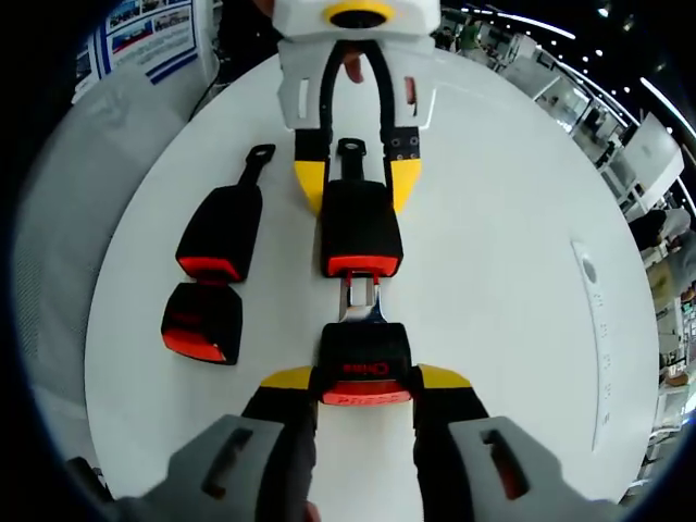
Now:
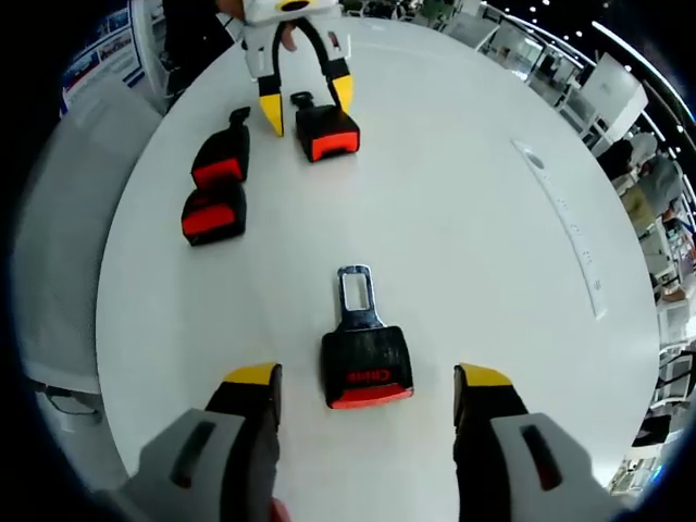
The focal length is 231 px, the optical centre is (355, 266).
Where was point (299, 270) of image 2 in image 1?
hidden
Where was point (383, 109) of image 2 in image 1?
[443, 186]
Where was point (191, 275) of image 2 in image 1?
[176, 380]
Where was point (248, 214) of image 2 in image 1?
[243, 331]
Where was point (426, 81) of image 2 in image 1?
[494, 144]
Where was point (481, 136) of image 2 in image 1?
[545, 240]
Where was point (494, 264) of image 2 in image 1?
hidden
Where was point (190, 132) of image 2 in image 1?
[203, 159]
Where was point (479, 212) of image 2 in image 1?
[519, 364]
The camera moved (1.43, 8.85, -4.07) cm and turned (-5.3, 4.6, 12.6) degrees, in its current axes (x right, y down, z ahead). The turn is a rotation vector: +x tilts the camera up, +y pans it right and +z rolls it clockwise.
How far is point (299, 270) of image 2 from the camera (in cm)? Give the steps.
In image 1: hidden, so can't triangulate
Estimated depth: about 16.0 cm
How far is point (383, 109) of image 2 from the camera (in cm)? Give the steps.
In image 1: (443, 186)
Lens distortion: too large to triangulate
Estimated depth: about 24.9 cm
